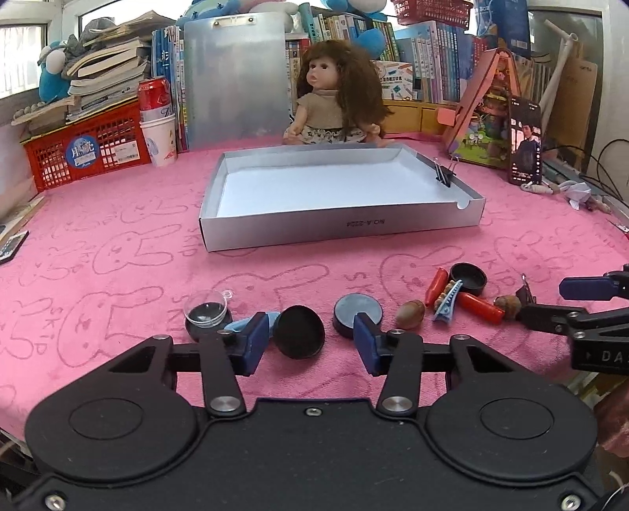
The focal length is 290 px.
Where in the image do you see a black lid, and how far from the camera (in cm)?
[299,332], 16.9 cm

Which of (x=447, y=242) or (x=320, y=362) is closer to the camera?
(x=320, y=362)

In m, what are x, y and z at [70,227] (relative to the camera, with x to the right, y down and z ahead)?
(-0.360, -0.029, 0.323)

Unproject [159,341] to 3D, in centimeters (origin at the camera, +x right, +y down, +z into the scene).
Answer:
(-5.3, 3.2, 8.7)

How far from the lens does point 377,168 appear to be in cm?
45.2

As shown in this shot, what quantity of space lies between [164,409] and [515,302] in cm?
22.8

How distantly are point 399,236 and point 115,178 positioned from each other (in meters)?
0.551

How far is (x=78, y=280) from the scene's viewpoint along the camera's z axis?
0.228 meters

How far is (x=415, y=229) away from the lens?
291mm

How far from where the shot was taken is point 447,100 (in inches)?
26.02

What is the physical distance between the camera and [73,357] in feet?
0.510

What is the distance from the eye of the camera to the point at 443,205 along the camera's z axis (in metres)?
0.278

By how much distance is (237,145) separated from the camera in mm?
591

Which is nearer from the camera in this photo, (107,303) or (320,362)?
(320,362)

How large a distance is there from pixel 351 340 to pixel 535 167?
49.7 centimetres

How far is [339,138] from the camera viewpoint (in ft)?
1.809

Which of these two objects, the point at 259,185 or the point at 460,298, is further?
the point at 259,185

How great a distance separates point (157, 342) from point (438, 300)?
17.8cm
